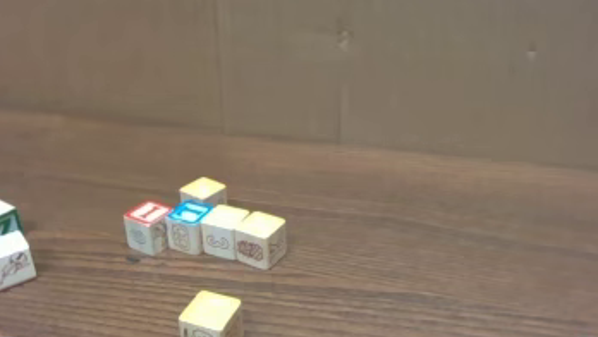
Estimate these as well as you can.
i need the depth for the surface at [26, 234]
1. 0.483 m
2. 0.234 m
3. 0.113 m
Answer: 1. 0.483 m
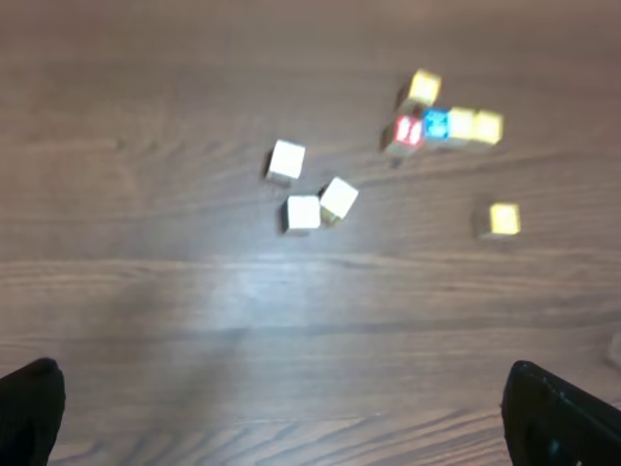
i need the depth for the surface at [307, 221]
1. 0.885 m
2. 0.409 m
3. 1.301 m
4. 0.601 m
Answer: 2. 0.409 m
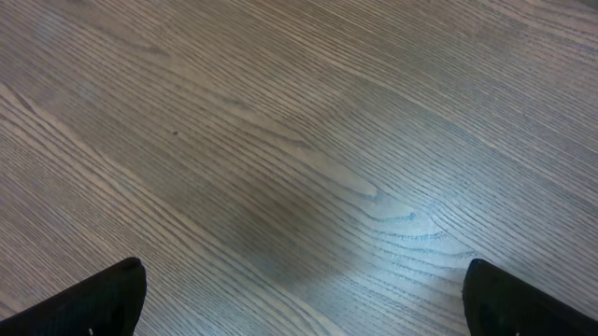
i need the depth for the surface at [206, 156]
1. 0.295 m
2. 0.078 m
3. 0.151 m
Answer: 1. 0.295 m
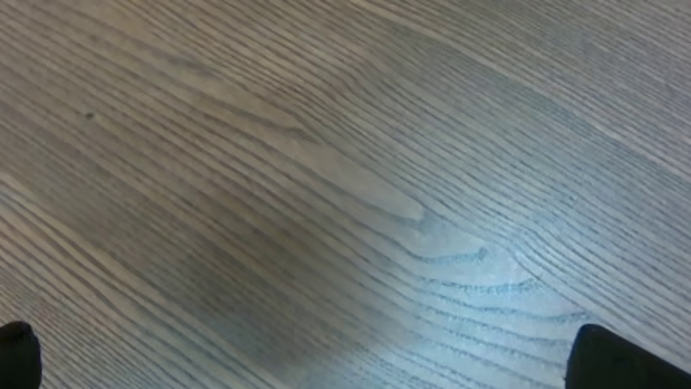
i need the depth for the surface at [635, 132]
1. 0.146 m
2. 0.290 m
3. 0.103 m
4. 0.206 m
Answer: 2. 0.290 m
